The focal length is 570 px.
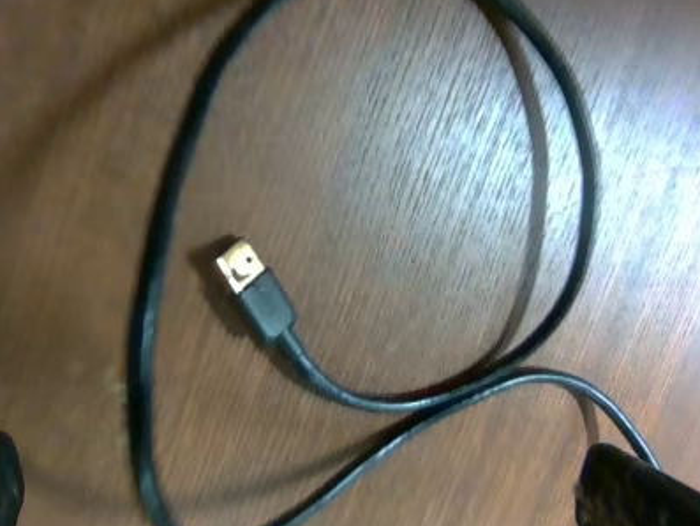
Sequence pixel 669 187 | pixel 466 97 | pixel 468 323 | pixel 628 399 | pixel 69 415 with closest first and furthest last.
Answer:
pixel 69 415 → pixel 466 97 → pixel 468 323 → pixel 669 187 → pixel 628 399

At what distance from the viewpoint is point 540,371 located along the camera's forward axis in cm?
23.2

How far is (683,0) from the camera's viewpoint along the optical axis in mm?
218

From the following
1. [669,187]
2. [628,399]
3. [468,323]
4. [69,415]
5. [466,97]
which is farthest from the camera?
[628,399]

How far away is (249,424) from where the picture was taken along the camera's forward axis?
189mm

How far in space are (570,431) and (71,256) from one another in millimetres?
209

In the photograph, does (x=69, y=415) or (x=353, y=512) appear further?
(x=353, y=512)

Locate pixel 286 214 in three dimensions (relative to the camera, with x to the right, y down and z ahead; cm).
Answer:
(-2.0, -1.5, 17.7)

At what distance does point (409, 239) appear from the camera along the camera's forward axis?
19.6 cm

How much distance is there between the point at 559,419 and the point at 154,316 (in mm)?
172

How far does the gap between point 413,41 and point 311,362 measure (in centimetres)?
10.7

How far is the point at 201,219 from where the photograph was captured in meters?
0.167

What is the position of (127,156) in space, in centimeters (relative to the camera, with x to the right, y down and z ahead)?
(-6.2, -3.0, 15.5)

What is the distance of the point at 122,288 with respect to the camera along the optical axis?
0.162 m

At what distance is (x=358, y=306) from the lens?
7.64 inches

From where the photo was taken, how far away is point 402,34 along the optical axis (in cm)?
17.8

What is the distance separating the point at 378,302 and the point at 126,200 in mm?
89

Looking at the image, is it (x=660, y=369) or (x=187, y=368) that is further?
(x=660, y=369)

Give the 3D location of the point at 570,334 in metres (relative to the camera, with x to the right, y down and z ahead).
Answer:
(0.087, 0.029, 0.235)

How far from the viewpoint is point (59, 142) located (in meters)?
0.147

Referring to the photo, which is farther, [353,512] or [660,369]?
[660,369]

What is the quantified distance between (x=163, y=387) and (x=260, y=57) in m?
0.103

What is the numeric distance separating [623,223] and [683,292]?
0.168ft
